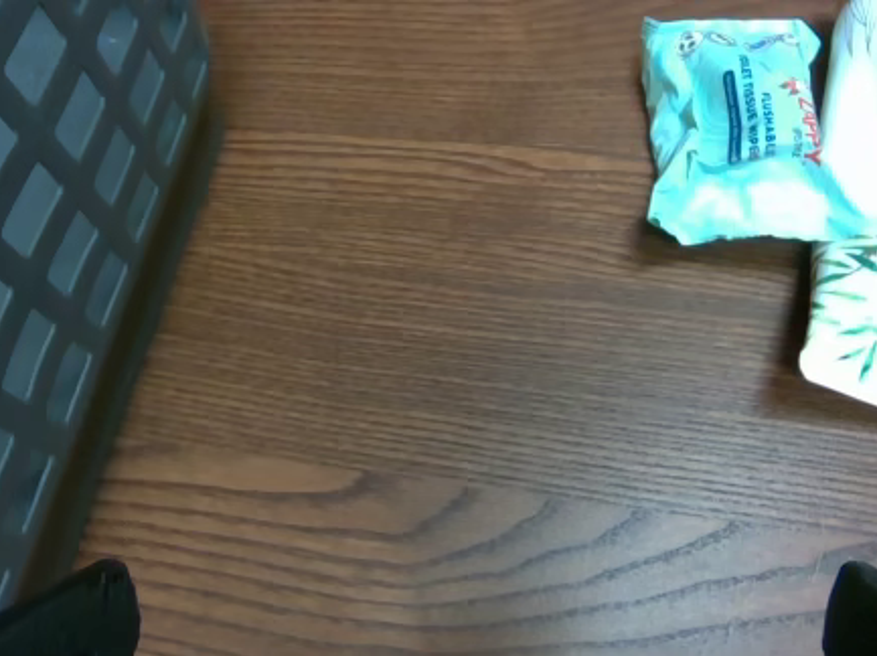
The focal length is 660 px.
<question>With a tolerance of 2 inches, is the gripper pointed at the teal packet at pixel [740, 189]?</question>
<answer>no</answer>
<question>Tell me how much farther the gripper must advance to line up with the teal packet. Use inches. Leave out the unit.</question>
<answer>7.2</answer>
